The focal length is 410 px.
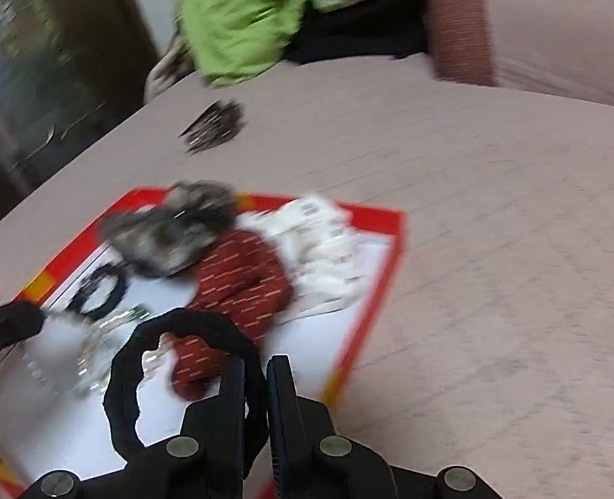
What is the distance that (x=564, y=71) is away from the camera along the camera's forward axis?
43.2cm

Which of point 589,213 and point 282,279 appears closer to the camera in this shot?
point 282,279

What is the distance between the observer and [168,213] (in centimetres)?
26.1

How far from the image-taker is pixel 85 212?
0.430m

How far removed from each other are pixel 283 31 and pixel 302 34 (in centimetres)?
3.5

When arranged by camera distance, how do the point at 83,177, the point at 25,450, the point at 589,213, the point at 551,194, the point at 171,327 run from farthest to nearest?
1. the point at 83,177
2. the point at 551,194
3. the point at 589,213
4. the point at 25,450
5. the point at 171,327

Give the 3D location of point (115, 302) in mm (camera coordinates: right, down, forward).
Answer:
(-141, 39, 273)

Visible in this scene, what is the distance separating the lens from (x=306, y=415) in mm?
93

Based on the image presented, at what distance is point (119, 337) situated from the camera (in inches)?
9.65

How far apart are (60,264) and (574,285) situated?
399 mm

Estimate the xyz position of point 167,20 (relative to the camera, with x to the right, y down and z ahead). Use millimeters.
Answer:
(-408, -724, 1056)

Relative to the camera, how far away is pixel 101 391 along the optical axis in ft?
0.690

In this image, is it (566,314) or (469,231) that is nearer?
(566,314)

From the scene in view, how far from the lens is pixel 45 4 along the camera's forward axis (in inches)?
29.56

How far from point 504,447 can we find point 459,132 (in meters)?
0.322

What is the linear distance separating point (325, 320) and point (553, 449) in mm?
148

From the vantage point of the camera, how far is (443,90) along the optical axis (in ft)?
1.625
